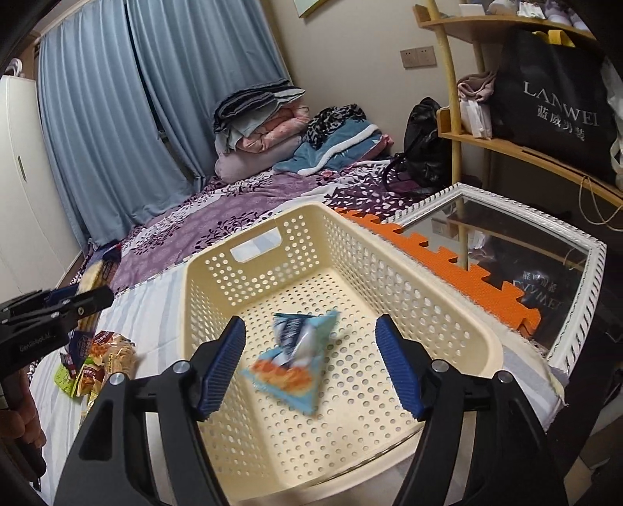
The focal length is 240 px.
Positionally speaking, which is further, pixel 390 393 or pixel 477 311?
pixel 477 311

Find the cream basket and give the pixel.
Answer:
(389, 249)

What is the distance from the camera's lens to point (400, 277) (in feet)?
0.601

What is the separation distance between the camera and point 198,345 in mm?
187

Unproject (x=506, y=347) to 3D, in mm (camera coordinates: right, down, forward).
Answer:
(196, 91, 167)

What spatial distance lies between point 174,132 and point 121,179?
469 millimetres

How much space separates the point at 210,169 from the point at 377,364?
64.44 inches

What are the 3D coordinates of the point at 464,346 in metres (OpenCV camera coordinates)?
(0.101, 0.060, 0.126)

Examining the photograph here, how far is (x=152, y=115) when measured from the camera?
3.446 ft

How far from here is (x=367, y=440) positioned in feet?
0.510

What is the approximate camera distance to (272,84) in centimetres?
107.9

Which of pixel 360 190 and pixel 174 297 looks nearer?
pixel 174 297

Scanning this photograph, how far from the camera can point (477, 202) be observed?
42.3cm

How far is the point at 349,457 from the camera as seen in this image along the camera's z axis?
14.7cm

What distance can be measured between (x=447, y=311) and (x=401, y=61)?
106.1 cm

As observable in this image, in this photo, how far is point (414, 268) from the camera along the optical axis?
0.545 feet

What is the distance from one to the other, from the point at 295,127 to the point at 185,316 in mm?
1294

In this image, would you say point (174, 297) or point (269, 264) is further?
point (174, 297)
